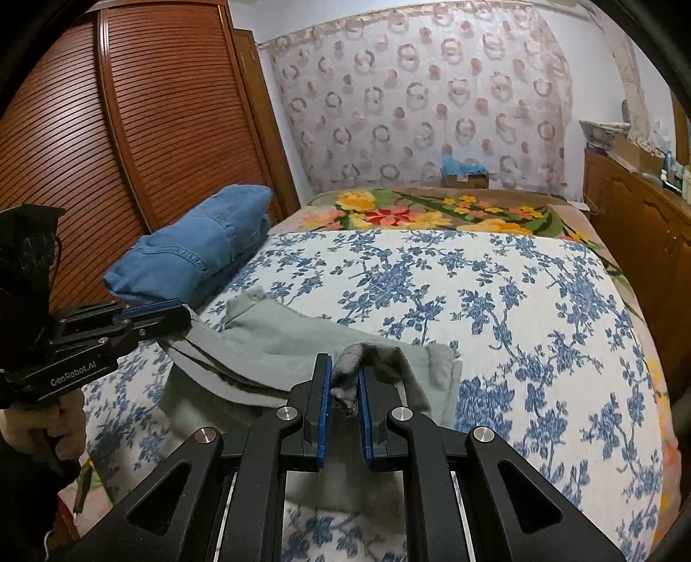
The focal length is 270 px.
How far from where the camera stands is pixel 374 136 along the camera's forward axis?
181.0cm

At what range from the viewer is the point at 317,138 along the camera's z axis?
1969 millimetres

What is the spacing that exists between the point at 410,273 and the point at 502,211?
3.124 feet

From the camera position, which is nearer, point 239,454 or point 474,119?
point 239,454

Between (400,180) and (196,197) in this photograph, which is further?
(400,180)

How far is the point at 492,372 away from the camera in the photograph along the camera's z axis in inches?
8.09

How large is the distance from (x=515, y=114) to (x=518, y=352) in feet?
6.547

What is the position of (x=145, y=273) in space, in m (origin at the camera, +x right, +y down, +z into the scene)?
(-0.273, -0.033, 0.308)

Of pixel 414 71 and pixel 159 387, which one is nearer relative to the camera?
pixel 159 387

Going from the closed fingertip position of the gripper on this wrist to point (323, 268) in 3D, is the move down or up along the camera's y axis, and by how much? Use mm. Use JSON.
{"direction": "up", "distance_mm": 79}

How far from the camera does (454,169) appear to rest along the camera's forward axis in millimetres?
1644

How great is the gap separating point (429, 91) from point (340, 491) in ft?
6.979

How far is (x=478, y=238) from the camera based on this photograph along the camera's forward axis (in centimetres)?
37.7

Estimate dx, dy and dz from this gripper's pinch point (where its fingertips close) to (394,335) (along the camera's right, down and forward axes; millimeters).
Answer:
(51, 2, 141)

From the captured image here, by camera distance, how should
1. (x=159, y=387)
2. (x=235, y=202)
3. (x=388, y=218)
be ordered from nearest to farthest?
(x=159, y=387)
(x=235, y=202)
(x=388, y=218)

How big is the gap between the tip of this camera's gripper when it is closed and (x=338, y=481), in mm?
97

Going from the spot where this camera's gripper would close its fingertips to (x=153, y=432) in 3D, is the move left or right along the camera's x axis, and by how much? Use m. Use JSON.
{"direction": "left", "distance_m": 0.209}

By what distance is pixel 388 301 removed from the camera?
1.031 feet

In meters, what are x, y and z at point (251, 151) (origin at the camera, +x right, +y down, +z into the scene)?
(-0.434, -0.701, 1.137)

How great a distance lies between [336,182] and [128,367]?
7.133ft

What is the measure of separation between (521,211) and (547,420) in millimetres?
1144

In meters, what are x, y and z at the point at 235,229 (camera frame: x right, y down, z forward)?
(-0.170, -0.108, 0.405)

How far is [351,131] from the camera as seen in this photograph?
1839 mm

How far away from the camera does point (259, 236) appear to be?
485mm

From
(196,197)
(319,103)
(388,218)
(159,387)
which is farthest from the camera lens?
(319,103)

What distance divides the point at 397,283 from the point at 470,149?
185.1 cm

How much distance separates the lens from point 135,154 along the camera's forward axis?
61.7 cm
